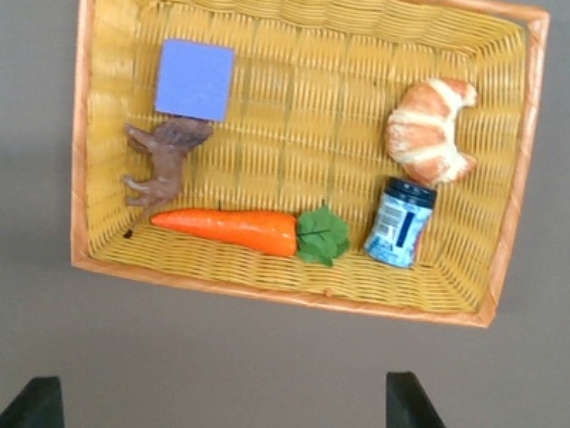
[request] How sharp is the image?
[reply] Slightly soft and low resolution
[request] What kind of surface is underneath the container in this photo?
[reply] A plain grey surface
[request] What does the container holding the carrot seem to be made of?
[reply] It seems to be made of woven wicker.
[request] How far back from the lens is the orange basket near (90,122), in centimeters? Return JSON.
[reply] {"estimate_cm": 47.0}
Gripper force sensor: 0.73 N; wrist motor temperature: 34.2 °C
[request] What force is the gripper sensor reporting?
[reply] The gripper force sensor reports 0.73 N.
